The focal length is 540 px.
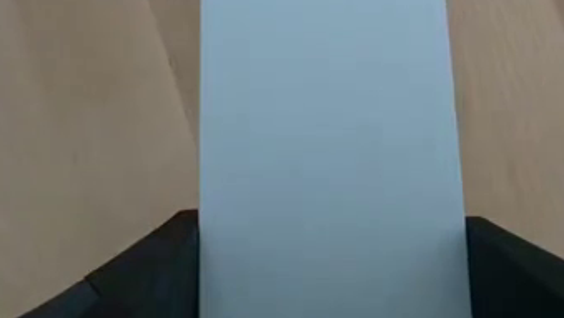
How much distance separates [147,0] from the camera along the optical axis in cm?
19.2

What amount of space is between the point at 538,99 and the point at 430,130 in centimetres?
10.4

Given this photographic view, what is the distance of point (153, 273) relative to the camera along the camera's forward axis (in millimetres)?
80

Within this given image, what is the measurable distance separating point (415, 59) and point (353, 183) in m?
0.03

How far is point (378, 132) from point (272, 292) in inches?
1.45

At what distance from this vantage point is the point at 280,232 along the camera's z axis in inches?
4.07

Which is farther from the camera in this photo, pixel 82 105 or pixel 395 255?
pixel 82 105

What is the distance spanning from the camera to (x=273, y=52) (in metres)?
0.11

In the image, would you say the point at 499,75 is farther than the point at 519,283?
Yes

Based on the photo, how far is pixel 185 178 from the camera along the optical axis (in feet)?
0.62

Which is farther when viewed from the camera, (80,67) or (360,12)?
(80,67)

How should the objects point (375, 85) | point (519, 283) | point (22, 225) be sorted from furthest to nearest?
1. point (22, 225)
2. point (375, 85)
3. point (519, 283)

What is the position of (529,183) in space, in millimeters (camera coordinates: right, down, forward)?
(86, 9, 187)

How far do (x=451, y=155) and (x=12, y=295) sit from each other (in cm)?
15.3

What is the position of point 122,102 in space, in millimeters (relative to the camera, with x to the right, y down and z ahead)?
(-56, -20, 188)

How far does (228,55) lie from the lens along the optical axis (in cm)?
10.9

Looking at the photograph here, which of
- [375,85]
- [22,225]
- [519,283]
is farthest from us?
[22,225]

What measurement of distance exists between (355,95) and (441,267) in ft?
0.12

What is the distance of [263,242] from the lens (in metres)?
0.10

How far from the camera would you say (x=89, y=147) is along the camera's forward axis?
18.6cm

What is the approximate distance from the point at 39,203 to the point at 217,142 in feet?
0.35

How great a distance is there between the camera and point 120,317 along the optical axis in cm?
6.8

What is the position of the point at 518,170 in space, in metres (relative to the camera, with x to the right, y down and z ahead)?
(0.082, 0.004, 0.188)
